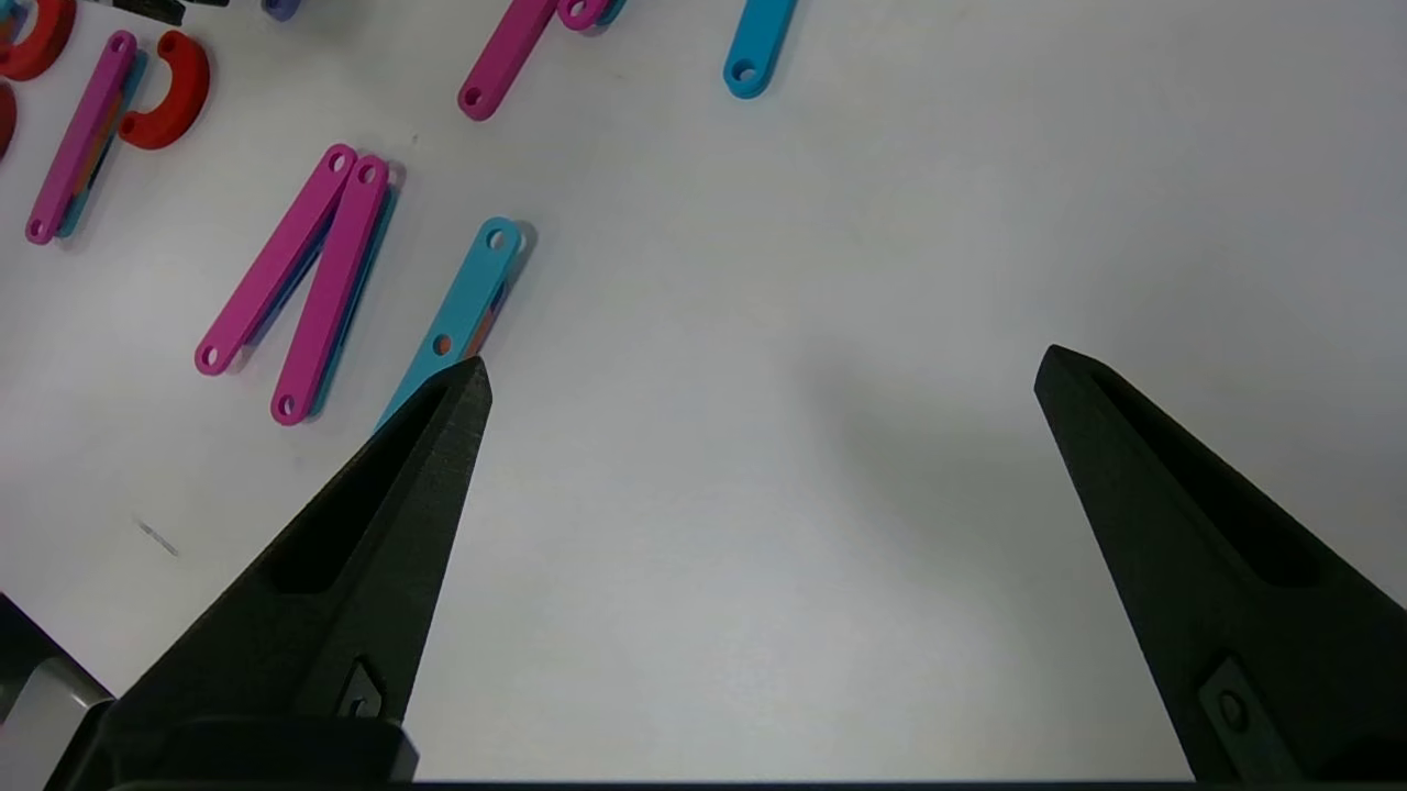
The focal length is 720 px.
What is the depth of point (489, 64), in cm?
32.1
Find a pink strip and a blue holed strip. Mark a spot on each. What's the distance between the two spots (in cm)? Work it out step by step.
Pink strip: at (364, 196), depth ≈ 32.6 cm
Blue holed strip: at (139, 64), depth ≈ 40.8 cm
Difference in the image plane ≈ 19.7 cm
Depth difference = 40.8 - 32.6 = 8.2 cm
Distance = √(difference in the image plane² + depth difference²) = √(19.7² + 8.2²) = 21.3 cm
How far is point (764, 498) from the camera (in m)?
0.260
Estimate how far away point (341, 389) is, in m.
0.328
